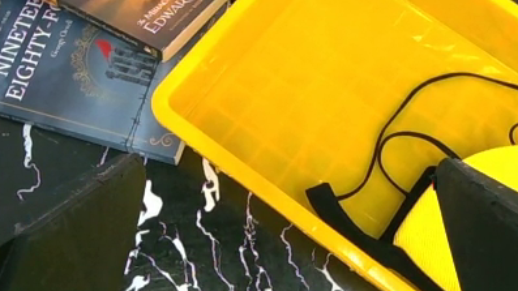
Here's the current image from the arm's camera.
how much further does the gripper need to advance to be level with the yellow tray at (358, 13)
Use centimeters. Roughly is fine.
It's 28 cm.
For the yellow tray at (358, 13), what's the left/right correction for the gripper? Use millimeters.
From here, 54 mm to the right.
